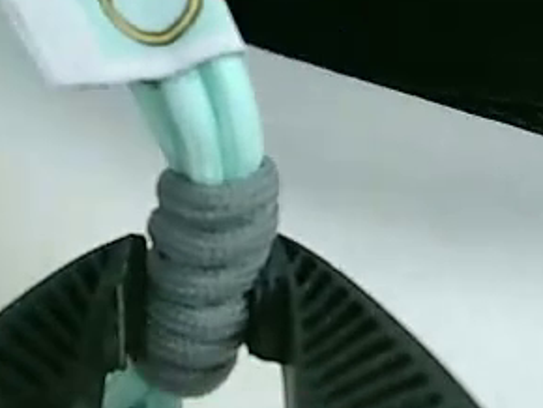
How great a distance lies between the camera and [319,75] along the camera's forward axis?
1.692 ft

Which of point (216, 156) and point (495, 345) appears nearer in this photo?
point (216, 156)

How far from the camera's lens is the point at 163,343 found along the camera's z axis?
0.13 m

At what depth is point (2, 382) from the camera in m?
0.10

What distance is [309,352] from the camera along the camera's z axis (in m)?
0.11

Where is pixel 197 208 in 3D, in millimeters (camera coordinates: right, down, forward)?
(-11, 1, 125)

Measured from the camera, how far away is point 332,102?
1.658 ft

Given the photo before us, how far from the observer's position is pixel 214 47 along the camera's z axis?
0.12m

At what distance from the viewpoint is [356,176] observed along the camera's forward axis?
18.79 inches

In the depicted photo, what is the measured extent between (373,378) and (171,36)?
5.1 cm

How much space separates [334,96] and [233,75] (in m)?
0.39

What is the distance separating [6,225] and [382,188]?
20.6 cm

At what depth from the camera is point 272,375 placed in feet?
1.35

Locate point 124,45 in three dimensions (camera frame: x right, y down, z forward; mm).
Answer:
(-20, -21, 110)

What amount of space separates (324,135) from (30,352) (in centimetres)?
39.3

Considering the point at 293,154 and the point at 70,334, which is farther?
the point at 293,154

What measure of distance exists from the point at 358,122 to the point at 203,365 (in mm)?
375

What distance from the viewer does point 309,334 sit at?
0.12 metres

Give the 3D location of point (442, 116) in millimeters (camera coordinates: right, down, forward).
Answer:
(102, -52, 504)

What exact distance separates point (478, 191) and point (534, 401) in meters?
0.12

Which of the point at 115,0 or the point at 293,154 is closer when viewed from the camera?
the point at 115,0
